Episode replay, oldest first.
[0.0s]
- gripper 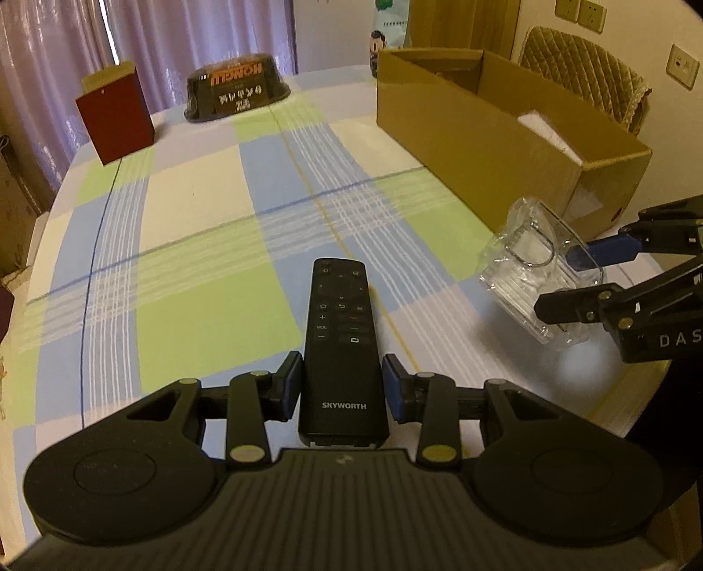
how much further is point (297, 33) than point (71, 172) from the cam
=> Around 69.1 cm deeper.
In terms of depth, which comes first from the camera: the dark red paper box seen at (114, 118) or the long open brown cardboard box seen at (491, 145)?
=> Should be the long open brown cardboard box.
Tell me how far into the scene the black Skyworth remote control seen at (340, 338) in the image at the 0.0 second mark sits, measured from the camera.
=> It's 16.6 cm away.
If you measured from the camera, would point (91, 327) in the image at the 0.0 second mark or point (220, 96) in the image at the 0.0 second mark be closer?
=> Should be point (91, 327) in the image at the 0.0 second mark.
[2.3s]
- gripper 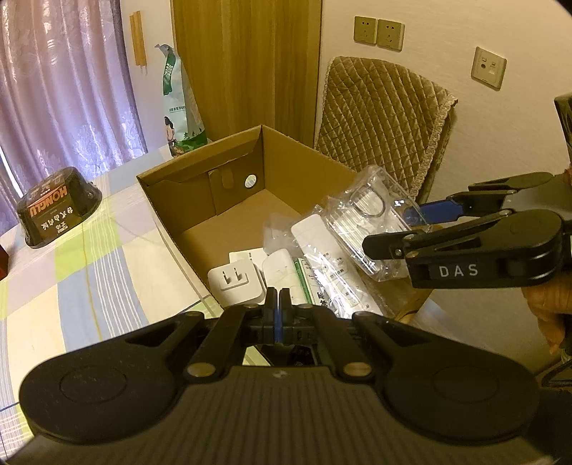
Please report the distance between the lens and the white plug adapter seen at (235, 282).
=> I'd say 27.9 cm.
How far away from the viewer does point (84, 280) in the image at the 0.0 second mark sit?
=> Point (84, 280) in the image at the 0.0 second mark sits about 29.6 cm away.
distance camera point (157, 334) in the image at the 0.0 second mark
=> It's about 25.7 cm away.
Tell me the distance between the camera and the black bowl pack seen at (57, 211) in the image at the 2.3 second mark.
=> Its depth is about 38.5 cm.
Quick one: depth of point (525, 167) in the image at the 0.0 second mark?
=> Maybe 24.5 cm.
